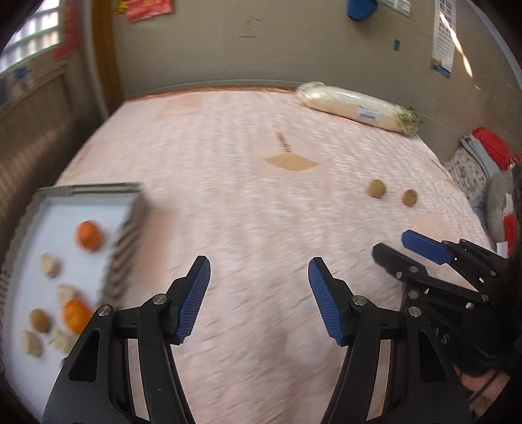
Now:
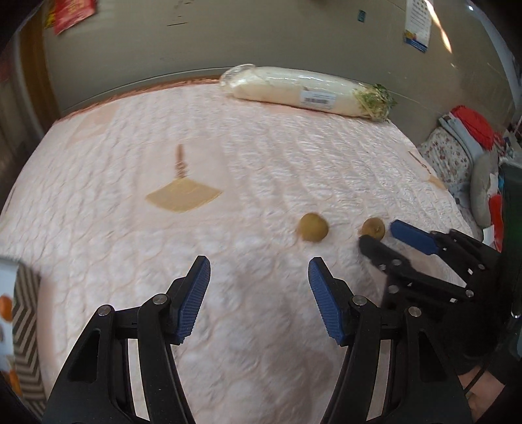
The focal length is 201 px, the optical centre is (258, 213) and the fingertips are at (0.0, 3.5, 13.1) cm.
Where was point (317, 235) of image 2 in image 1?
[380, 193]
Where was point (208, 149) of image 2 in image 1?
[300, 138]
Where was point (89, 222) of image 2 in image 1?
[214, 169]
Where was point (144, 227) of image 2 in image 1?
[269, 176]
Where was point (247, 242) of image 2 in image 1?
[340, 192]
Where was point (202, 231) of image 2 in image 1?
[312, 183]
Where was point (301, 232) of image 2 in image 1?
[369, 191]
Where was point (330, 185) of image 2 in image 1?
[381, 171]
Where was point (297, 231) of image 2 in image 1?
[366, 191]
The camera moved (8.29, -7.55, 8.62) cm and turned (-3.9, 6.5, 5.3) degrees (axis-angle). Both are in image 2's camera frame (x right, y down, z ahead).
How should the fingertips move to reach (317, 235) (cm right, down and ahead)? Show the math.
In image 1: (380, 193)
Lens distortion: too large to triangulate
Depth by eye ≈ 15.6 cm
Right of the camera ≈ 4.8 cm
Down from the camera ≈ 1.8 cm
Offset = (right, down, depth) - fingertips = (4.8, 1.8, 15.6) - (0.0, 3.5, 13.1) = (4.8, -1.7, 2.5) cm
Is that point where the fingertips would close? no
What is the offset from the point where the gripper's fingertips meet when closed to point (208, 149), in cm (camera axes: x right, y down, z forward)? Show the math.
In image 1: (300, 138)
Lens distortion: too large to triangulate
Depth by eye ≈ 22.8 cm
Right of the camera ≈ -5.9 cm
Down from the camera ≈ -7.6 cm
Offset = (right, down, depth) - fingertips = (-5.9, -7.6, 22.8) - (0.0, 3.5, 13.1) = (-5.9, -11.1, 9.7) cm
Is that point where the fingertips would close? no
